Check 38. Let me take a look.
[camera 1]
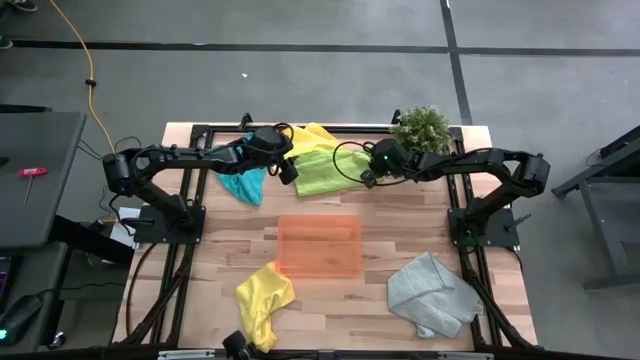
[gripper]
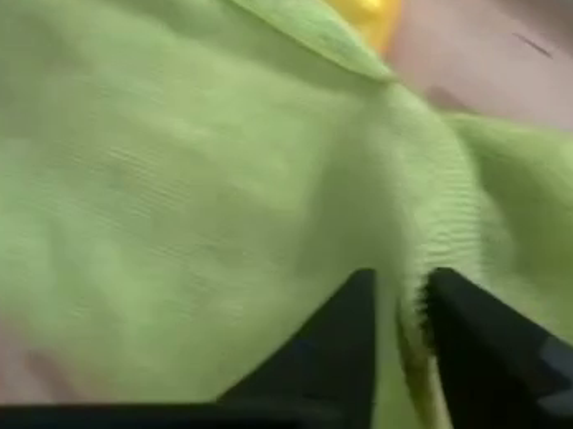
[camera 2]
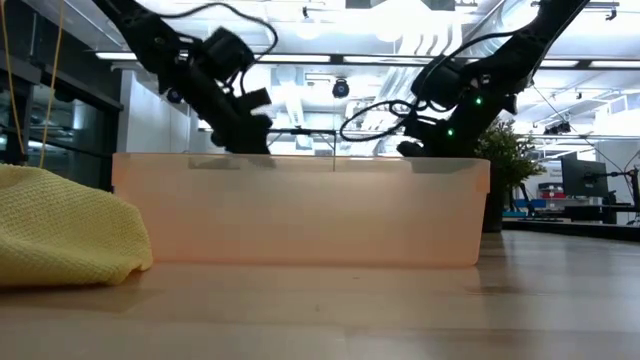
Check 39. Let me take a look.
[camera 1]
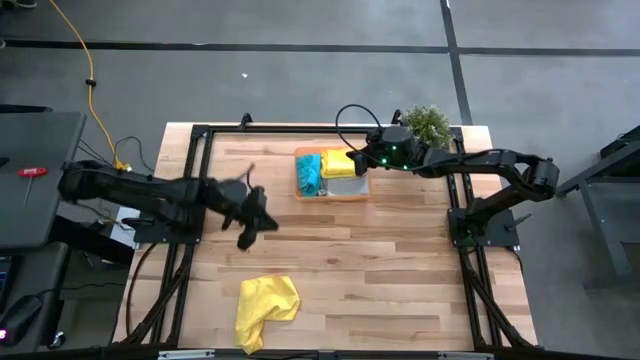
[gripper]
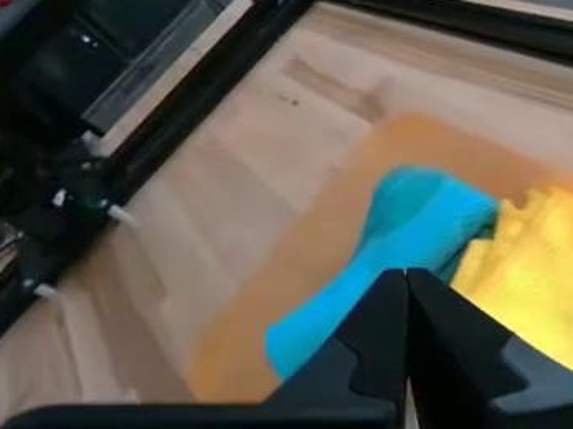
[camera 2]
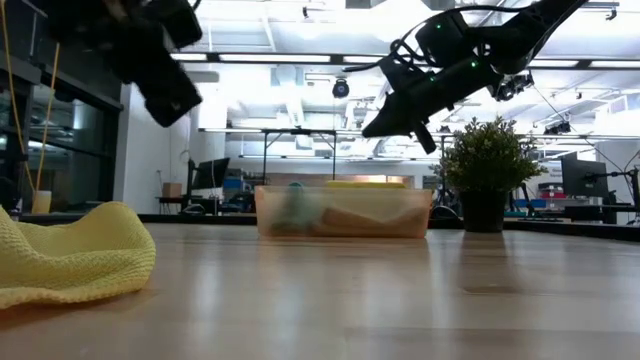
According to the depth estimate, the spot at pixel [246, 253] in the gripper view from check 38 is 16.0 centimeters from the camera.
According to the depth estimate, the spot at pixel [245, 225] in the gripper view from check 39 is 44.1 centimeters from the camera.
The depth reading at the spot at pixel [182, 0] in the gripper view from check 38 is 18.5 centimeters.
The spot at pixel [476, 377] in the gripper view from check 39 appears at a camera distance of 6.2 centimeters.
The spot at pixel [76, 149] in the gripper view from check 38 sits 17.8 centimeters from the camera.
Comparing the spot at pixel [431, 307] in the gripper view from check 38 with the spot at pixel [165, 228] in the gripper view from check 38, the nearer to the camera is the spot at pixel [431, 307] in the gripper view from check 38.
